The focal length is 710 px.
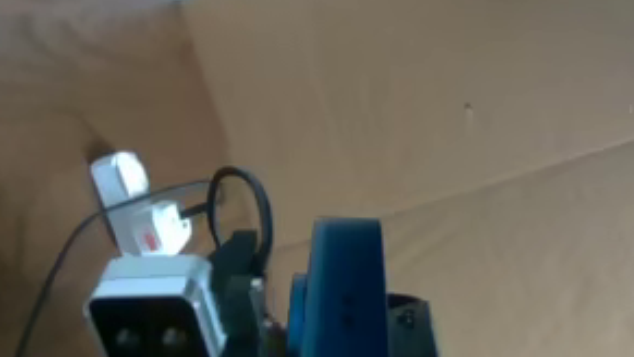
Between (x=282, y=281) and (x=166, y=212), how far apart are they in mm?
448

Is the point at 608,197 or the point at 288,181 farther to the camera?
the point at 288,181

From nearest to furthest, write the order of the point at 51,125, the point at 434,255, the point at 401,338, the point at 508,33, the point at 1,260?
the point at 401,338
the point at 1,260
the point at 51,125
the point at 508,33
the point at 434,255

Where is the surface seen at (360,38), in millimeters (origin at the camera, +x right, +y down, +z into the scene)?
(63, -200, 1011)

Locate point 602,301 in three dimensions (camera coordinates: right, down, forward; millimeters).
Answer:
(407, 175, 995)

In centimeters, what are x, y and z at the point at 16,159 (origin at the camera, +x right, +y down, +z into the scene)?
(-23.9, -1.5, 56.7)

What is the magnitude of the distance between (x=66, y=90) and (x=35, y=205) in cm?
15.0

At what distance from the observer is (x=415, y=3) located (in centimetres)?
98.8

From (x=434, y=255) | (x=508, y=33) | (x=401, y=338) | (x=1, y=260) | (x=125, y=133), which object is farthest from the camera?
(x=434, y=255)

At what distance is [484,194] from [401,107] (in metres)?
0.172

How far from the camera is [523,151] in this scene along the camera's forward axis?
98.7cm

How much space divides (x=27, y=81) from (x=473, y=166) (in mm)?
617

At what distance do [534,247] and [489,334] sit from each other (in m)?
0.148

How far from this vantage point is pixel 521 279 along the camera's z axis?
1016 mm

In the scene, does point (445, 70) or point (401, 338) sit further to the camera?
point (445, 70)

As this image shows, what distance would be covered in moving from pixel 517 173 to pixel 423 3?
271 millimetres

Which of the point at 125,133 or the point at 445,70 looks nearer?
the point at 125,133

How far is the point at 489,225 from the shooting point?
3.326 ft

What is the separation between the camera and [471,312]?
3.403 feet

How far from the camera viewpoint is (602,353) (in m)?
1.006

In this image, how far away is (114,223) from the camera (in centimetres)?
67.1

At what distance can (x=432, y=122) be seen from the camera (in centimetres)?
100.8

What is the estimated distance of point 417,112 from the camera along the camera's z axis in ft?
3.314
